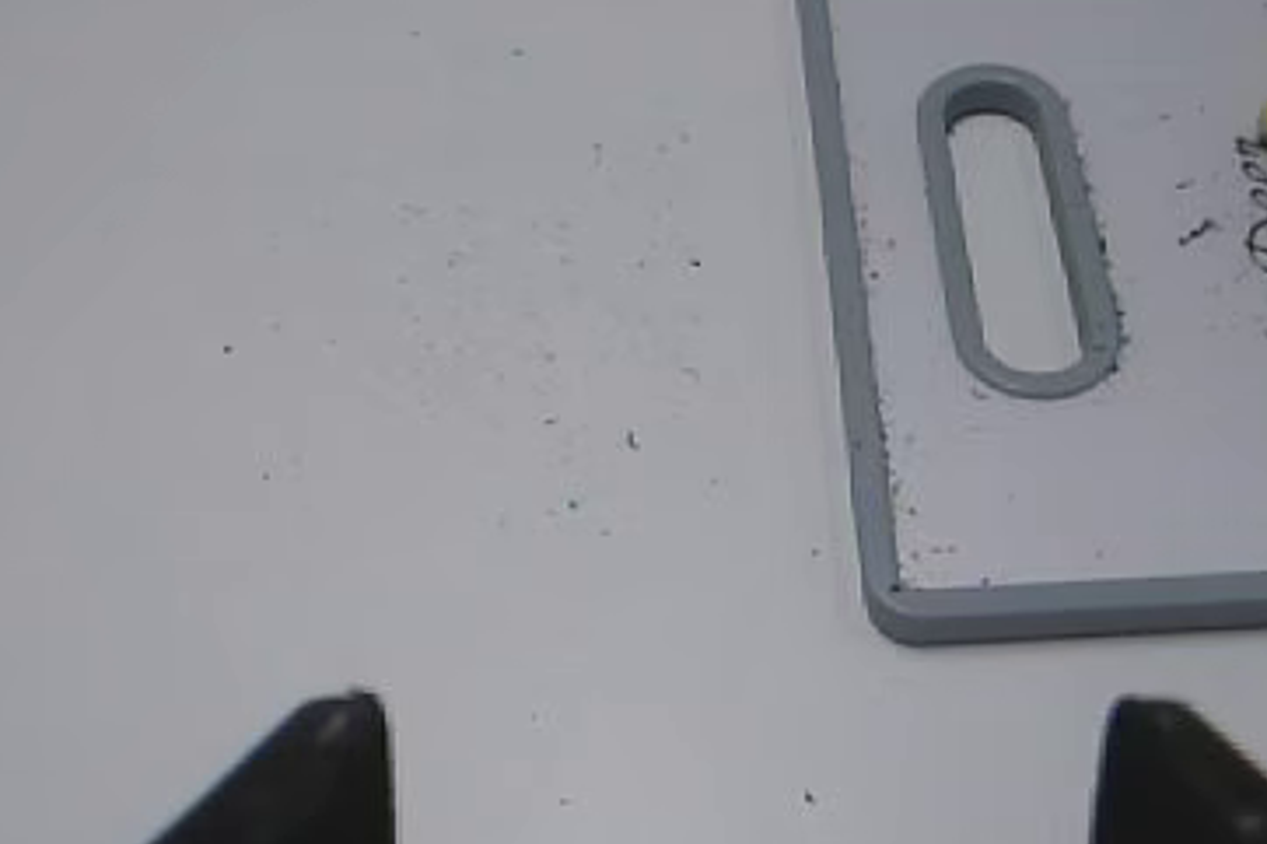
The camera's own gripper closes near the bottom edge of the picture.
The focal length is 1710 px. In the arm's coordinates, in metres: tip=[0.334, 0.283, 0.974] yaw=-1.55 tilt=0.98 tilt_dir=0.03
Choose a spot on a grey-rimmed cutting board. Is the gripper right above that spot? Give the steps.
Grey-rimmed cutting board: pixel (883, 460)
Spot straight below the gripper: below the picture
Offset right in the picture: about 0.037 m
Offset up in the picture: about 0.171 m
Picture right, in the arm's axes = (cos(yaw), sin(yaw)) = (cos(-1.55), sin(-1.55)) = (0.021, -1.000)
Picture up, in the arm's axes = (-sin(yaw), cos(yaw)) = (1.000, 0.021)
Move = offset right * picture right + offset up * picture up = 0.037 * (0.021, -1.000) + 0.171 * (1.000, 0.021) = (0.172, -0.033) m
Goal = tip + move = (0.334, 0.283) + (0.172, -0.033) = (0.506, 0.250) m
Length of the move = sqrt(0.172^2 + (-0.033)^2) = 0.175 m
Lined up (within 0.02 m)? 0.175 >= 0.02, so no
